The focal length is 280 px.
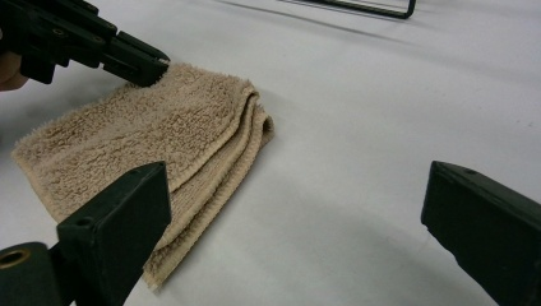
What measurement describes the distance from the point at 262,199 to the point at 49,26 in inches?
6.23

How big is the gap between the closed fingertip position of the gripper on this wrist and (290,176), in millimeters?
40

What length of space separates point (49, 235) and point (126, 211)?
5.61 inches

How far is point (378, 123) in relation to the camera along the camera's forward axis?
0.159 metres

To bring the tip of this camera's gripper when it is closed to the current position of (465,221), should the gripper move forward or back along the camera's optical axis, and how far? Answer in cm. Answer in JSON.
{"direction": "back", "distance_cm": 3.8}

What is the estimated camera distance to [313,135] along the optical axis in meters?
0.164

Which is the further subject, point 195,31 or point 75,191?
point 195,31

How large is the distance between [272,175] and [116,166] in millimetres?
93

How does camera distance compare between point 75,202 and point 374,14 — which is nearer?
point 75,202

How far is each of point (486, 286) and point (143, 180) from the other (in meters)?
0.094

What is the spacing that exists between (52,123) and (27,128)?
3.02 inches

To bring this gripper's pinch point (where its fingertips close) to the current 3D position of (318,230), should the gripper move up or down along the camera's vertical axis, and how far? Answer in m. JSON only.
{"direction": "down", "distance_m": 0.030}

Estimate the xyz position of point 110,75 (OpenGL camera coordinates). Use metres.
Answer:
(-0.147, 0.071, -0.254)

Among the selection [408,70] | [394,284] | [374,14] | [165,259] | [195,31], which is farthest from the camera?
[195,31]

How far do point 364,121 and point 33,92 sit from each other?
0.307 m

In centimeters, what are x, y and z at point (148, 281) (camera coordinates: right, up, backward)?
(-5.9, -6.2, -13.3)

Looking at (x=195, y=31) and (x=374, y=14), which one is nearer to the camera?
(x=374, y=14)

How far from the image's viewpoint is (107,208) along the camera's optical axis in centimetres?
6.4

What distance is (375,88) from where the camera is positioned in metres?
0.174

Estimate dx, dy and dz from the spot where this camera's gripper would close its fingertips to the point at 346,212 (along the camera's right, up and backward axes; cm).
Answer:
(2.8, -2.2, -2.1)

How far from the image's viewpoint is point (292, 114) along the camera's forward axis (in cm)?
17.7

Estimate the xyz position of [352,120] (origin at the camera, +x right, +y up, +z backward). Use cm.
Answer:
(4.9, 1.9, -16.4)

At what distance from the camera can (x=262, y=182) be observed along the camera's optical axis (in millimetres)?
153

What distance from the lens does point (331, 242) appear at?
127mm

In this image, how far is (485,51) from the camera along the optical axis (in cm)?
17.2

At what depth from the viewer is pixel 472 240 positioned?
7.3cm

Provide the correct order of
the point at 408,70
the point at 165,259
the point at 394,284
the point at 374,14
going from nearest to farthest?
the point at 394,284 → the point at 165,259 → the point at 408,70 → the point at 374,14
